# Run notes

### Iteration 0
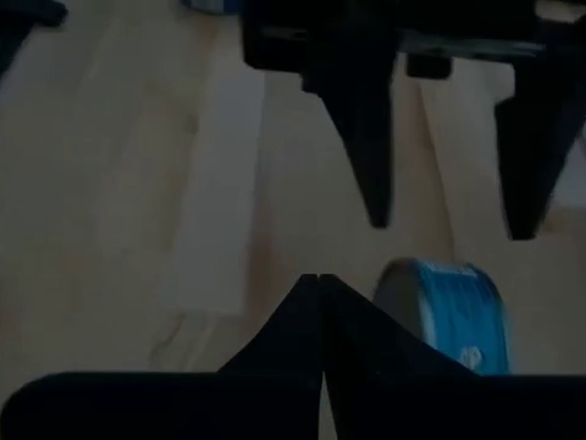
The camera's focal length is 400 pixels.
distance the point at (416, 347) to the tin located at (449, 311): 9 cm
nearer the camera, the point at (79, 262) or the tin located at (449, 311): The tin located at (449, 311)
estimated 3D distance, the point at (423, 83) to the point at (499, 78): 8 cm
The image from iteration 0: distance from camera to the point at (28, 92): 28 cm

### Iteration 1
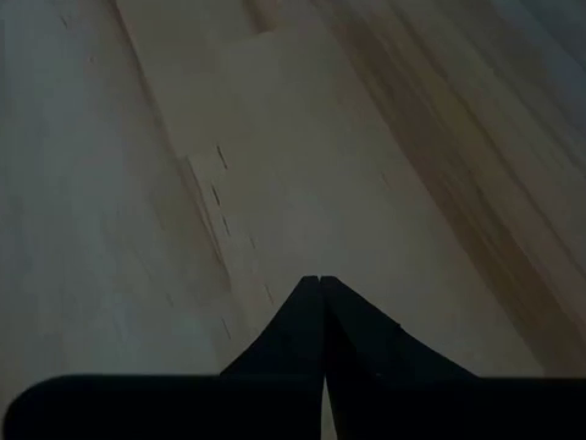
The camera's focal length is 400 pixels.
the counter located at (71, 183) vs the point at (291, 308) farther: The counter located at (71, 183)
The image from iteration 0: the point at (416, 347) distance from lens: 7 cm
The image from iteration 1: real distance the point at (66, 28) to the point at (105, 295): 16 cm
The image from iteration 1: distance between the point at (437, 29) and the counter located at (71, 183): 23 cm
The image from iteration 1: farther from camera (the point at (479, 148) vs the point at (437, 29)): The point at (437, 29)
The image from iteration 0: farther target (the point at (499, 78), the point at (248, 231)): The point at (499, 78)
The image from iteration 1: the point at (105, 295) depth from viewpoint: 17 cm
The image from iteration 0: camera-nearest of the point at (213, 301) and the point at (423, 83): The point at (213, 301)
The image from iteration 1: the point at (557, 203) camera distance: 21 cm
